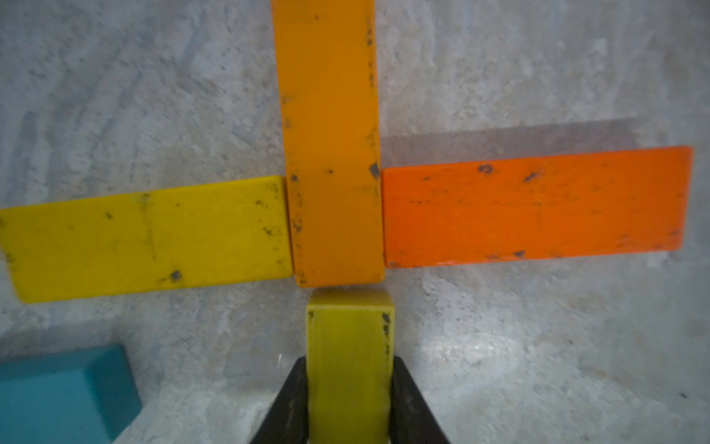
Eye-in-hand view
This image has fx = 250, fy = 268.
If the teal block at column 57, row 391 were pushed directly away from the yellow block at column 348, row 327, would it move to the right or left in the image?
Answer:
left
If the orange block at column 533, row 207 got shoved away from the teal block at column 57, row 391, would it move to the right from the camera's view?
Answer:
yes
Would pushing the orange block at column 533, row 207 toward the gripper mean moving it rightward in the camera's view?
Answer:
no
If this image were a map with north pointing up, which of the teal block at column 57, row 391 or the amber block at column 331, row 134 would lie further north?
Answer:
the amber block
